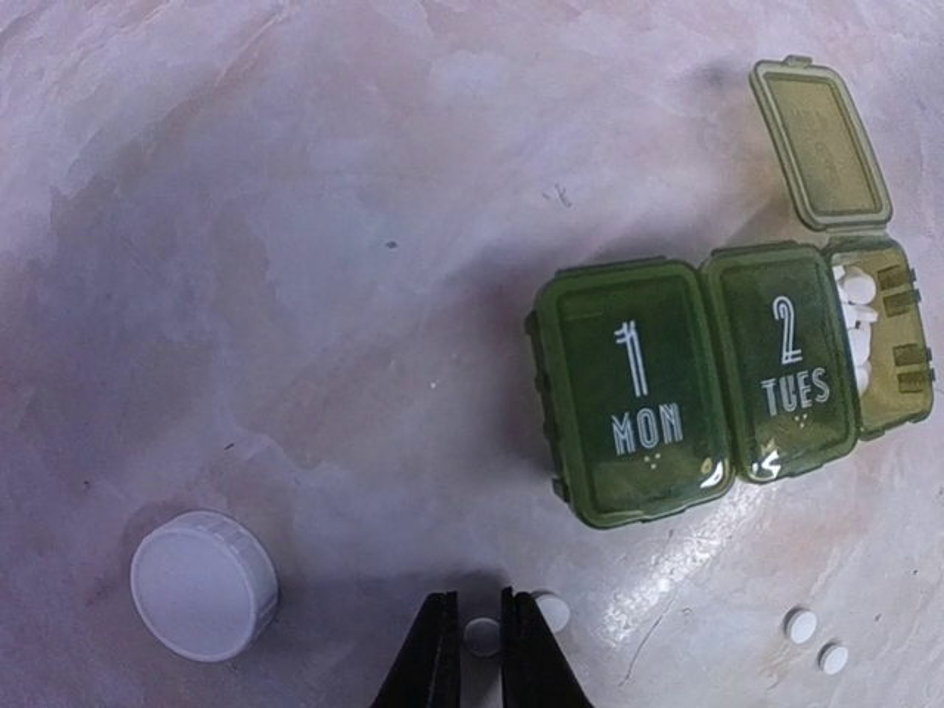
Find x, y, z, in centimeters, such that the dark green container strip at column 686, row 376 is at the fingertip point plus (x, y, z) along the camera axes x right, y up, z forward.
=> [3.2, 4.7, -1.6]
